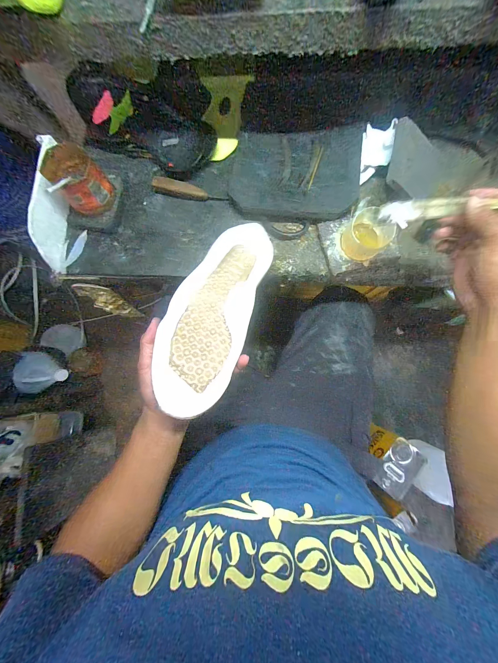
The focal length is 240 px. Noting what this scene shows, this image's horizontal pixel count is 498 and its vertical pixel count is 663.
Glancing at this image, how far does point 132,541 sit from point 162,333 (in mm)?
257

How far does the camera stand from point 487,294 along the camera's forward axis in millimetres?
276

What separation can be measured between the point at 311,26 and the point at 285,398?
2.067ft

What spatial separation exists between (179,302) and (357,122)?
0.470 meters

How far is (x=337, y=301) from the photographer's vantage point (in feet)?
1.516

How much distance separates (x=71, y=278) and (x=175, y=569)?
19.83 inches

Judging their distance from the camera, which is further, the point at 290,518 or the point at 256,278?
the point at 256,278

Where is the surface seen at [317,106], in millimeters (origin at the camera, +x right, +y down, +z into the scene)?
(129, -422, 446)

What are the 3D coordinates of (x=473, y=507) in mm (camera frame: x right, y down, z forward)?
(265, 207, 278)

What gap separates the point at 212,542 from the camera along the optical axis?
20.4 centimetres

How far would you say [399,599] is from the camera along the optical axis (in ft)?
0.554

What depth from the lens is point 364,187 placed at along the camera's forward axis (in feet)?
1.423

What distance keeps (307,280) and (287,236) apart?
8.9cm

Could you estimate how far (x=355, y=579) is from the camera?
0.177 m

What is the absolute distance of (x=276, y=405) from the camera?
1.455 ft

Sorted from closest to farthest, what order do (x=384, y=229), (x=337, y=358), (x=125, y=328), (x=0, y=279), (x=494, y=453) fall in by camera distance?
(x=494, y=453) < (x=0, y=279) < (x=384, y=229) < (x=337, y=358) < (x=125, y=328)

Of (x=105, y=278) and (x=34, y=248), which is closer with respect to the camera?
(x=34, y=248)

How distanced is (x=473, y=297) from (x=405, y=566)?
289 millimetres

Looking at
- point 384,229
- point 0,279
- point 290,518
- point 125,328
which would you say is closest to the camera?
point 290,518

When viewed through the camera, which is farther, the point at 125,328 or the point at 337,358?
the point at 125,328

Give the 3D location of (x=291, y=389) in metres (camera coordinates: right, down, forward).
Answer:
(0.080, 0.110, 0.453)

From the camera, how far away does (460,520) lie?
28.8cm

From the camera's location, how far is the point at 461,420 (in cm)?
30.2
